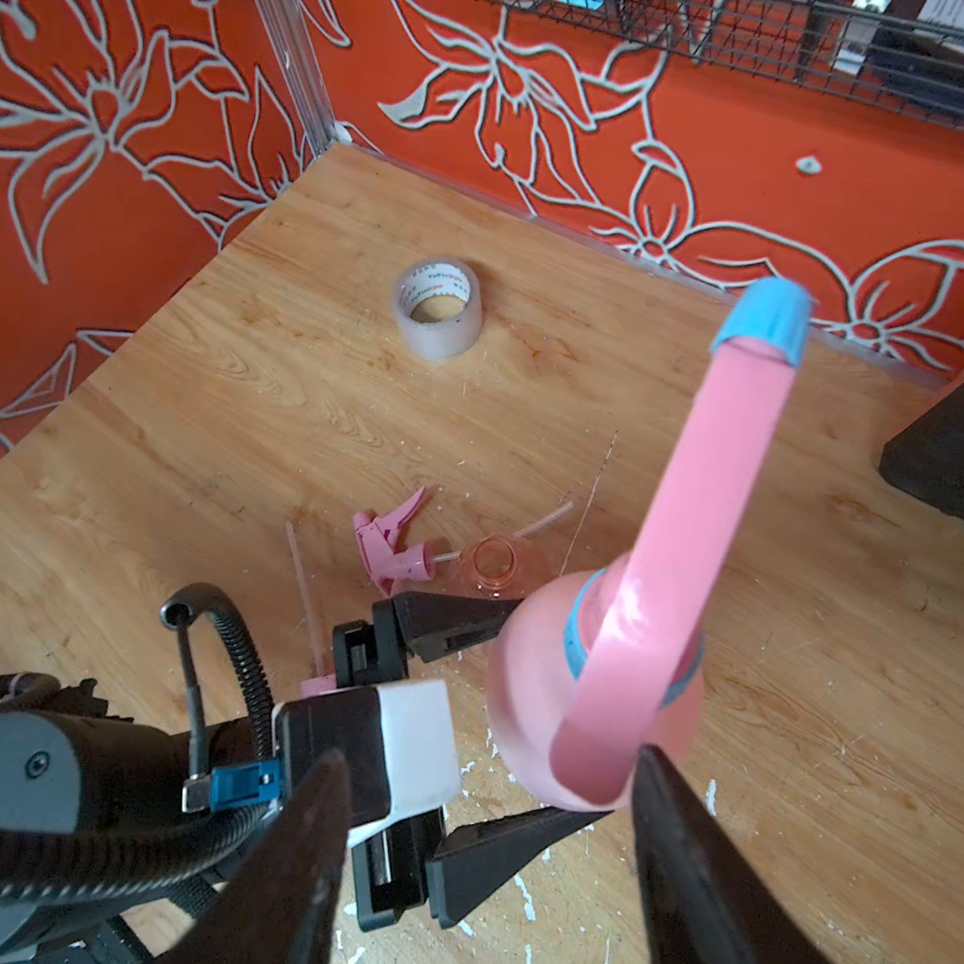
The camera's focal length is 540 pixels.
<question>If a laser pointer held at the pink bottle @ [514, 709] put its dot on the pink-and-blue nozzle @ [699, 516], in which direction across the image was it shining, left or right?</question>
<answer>right</answer>
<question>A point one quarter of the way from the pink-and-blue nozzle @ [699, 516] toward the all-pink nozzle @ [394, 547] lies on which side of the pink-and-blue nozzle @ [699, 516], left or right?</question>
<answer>left</answer>
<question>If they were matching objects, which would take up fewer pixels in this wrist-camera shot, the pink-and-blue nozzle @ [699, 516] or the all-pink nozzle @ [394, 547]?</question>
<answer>the all-pink nozzle</answer>
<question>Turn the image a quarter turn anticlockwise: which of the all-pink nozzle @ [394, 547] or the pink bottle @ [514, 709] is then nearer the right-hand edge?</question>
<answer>the pink bottle</answer>
